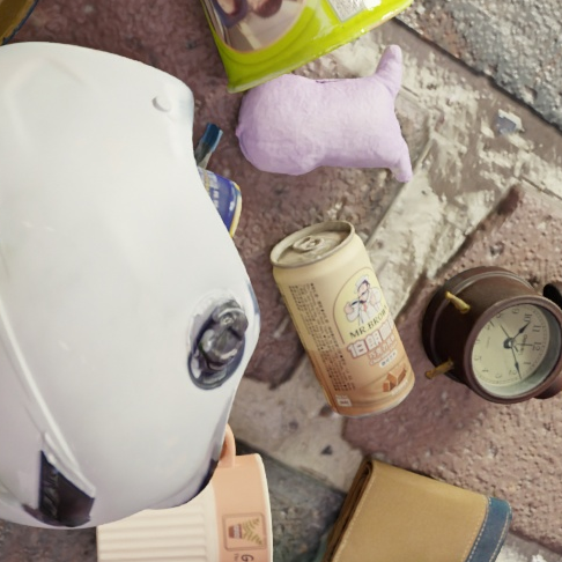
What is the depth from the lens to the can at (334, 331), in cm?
66.7
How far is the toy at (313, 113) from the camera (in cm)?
63.8
